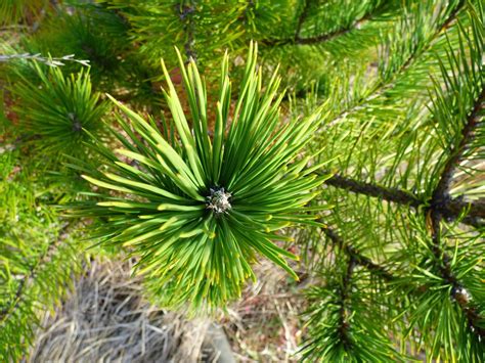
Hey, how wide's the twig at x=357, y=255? about 0.7 centimeters
